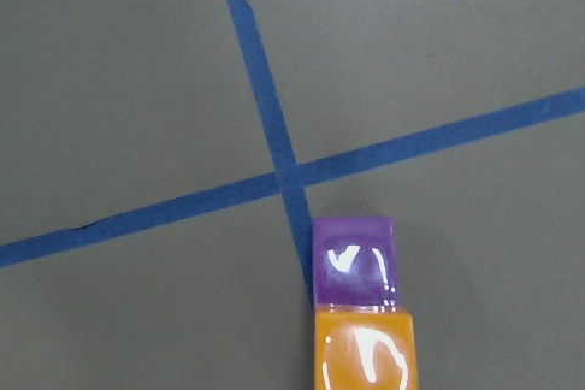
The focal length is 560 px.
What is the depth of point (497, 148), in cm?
23.2
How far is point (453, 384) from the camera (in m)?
0.23
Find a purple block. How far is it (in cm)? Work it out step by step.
Location: (355, 260)
Edges: (313, 262), (395, 262)
Span in pixels = 395 - 313 = 82 px
Real span ≈ 3.0 cm
Depth = focal length · real span / span in pixels = 560 · 3.0 / 82 = 20.5 cm
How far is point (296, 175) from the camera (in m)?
0.24
